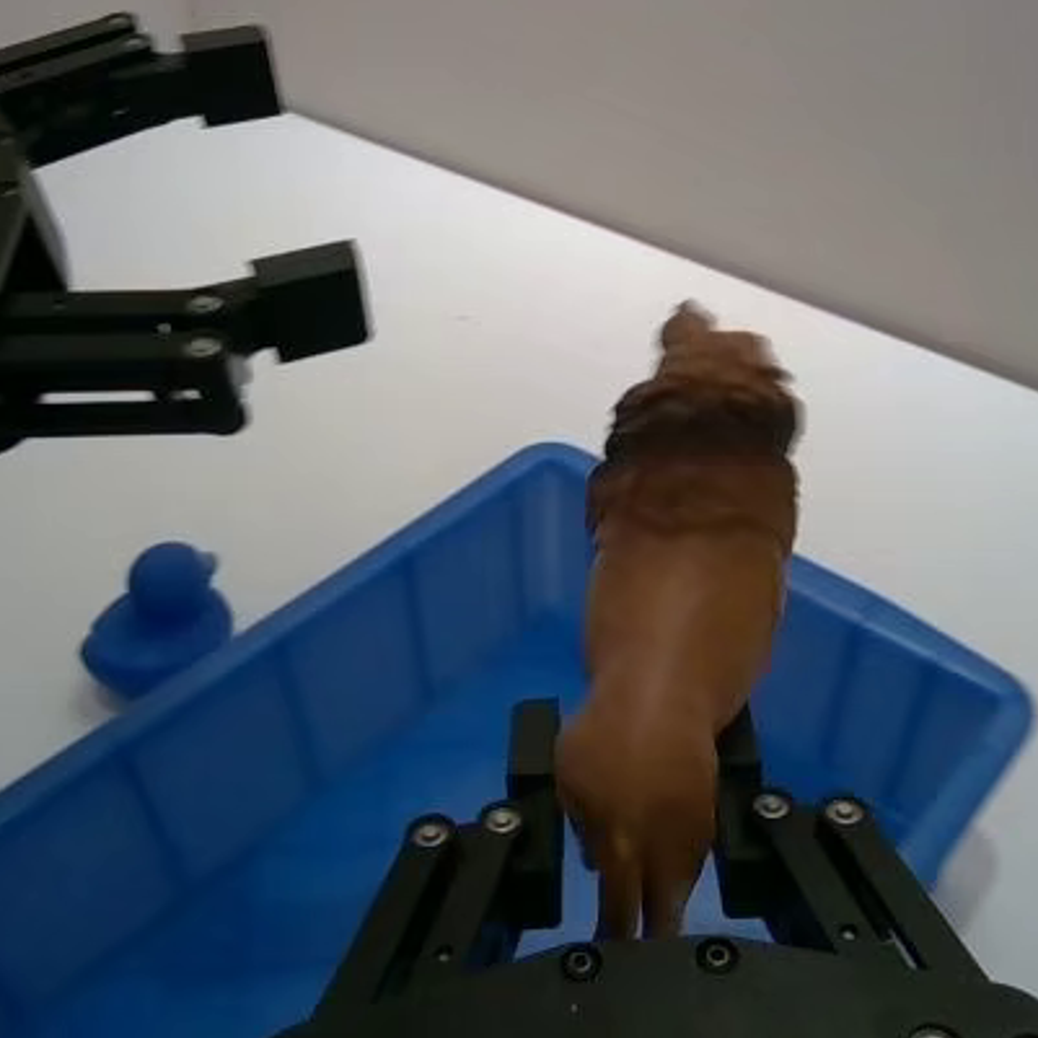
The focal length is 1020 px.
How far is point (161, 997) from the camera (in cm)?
26.5
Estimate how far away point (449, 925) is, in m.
0.124
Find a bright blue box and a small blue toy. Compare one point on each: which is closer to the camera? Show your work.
Bright blue box: pixel (148, 907), depth ≈ 27.4 cm
Small blue toy: pixel (172, 619), depth ≈ 34.3 cm
Comparison: 27.4 < 34.3
Closer: bright blue box
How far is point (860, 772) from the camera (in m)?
0.312
